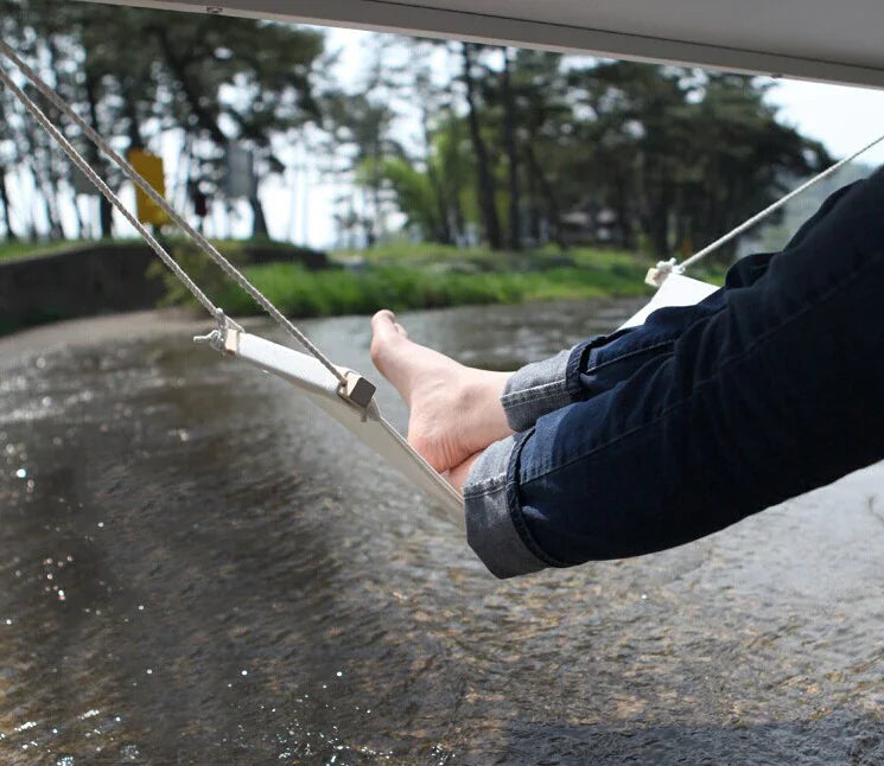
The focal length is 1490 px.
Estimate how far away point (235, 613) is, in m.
3.130
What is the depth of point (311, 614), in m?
3.106
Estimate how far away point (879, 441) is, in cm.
194.7
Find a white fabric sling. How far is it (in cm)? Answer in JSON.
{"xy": [374, 419], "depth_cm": 236.6}
